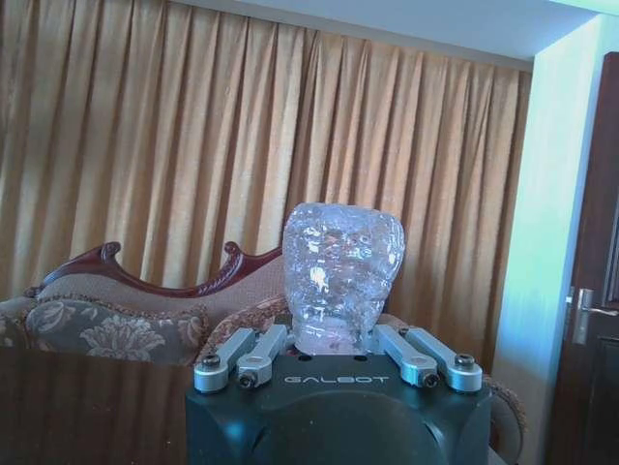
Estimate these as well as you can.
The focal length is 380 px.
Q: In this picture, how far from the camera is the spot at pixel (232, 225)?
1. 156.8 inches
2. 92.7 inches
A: 2. 92.7 inches
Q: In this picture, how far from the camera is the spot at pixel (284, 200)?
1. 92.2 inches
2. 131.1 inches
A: 1. 92.2 inches
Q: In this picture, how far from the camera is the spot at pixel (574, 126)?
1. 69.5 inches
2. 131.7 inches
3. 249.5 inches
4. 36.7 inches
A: 1. 69.5 inches
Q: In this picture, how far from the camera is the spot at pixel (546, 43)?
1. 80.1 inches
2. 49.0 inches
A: 1. 80.1 inches
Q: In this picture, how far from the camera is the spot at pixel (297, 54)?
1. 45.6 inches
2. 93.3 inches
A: 2. 93.3 inches
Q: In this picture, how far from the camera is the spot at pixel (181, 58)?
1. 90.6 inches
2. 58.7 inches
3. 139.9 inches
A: 1. 90.6 inches
